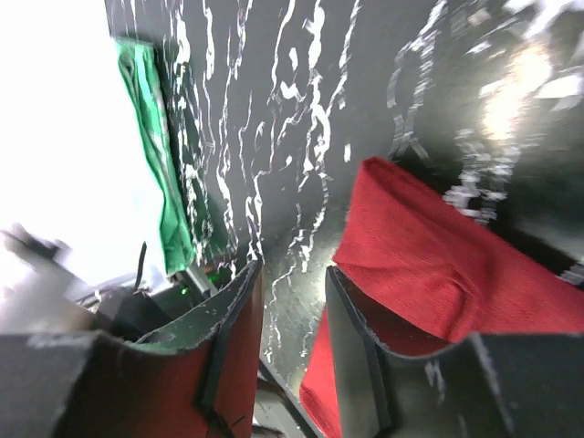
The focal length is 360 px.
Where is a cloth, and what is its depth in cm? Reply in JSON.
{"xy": [137, 64], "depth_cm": 38.0}
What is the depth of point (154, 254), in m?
0.491
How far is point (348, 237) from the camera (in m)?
0.200
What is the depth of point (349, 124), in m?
0.203
